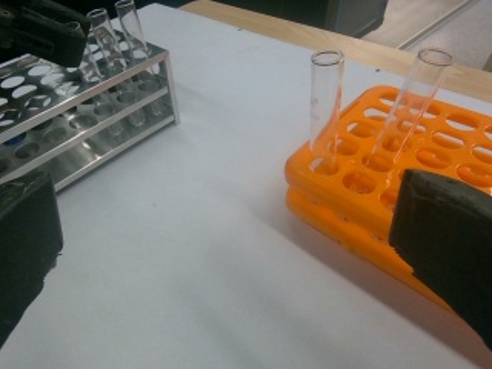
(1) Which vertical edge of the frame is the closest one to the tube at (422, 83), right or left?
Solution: Right.
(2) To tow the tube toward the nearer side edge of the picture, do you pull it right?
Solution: Yes.
